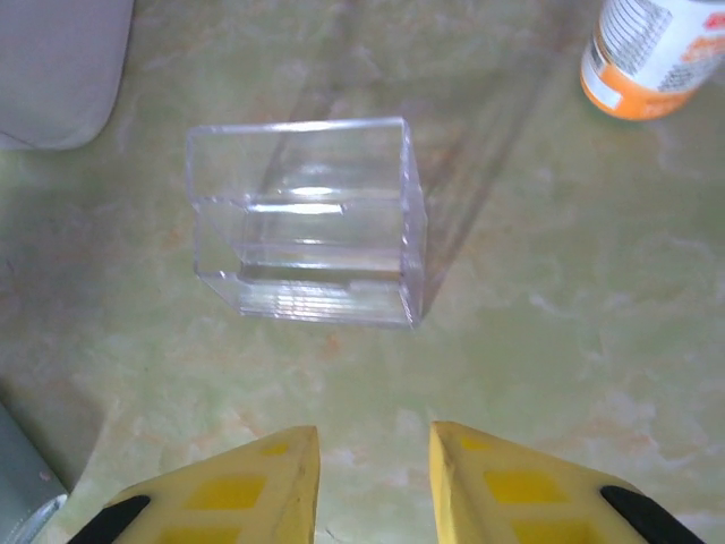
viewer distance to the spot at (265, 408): 24.1 cm
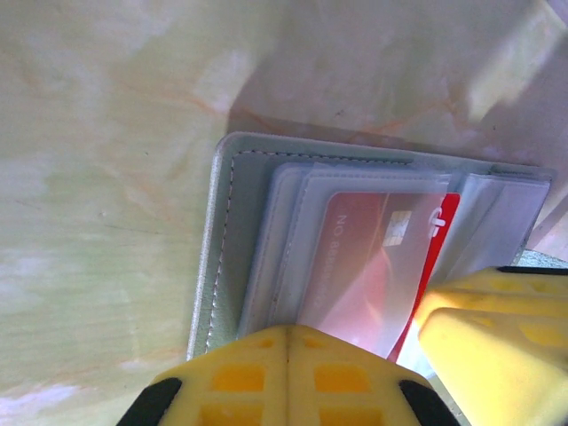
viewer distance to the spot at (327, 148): 8.5 cm
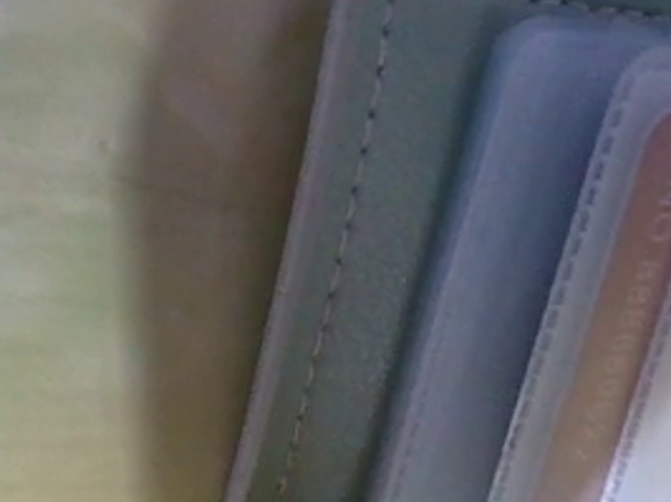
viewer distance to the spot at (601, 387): 9.4 cm
